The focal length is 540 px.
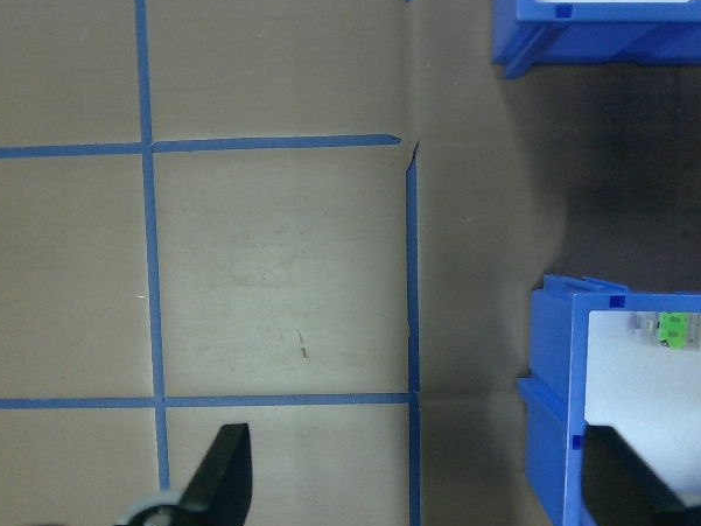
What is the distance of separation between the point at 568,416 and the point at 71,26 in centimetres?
53.6

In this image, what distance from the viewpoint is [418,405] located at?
0.50 metres

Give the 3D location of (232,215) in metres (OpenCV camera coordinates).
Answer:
(-0.109, -0.044, 0.501)

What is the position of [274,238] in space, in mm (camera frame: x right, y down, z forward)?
(-70, -23, 500)

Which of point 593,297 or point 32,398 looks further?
point 32,398

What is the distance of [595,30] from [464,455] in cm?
37.1

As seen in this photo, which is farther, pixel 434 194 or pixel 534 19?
pixel 434 194

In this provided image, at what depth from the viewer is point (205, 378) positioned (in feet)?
1.68

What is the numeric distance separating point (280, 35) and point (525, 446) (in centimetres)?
43.8

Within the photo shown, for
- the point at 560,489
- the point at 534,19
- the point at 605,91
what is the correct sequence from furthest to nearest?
the point at 605,91, the point at 560,489, the point at 534,19

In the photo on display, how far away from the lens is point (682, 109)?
1.544 ft

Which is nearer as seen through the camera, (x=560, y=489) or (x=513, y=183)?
(x=560, y=489)

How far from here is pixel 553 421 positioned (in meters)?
0.41

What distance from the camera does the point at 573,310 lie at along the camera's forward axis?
36.6 centimetres

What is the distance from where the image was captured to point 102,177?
50.5cm

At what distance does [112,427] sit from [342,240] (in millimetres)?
284

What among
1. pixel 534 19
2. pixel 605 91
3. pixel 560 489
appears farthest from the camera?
pixel 605 91

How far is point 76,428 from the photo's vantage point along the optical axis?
522mm

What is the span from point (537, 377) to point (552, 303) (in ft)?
0.28

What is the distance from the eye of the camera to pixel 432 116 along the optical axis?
48.4cm

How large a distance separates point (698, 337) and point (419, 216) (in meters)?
0.25

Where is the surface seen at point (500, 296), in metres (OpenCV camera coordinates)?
(0.138, 0.031, 0.491)

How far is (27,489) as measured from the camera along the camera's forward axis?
0.53 metres
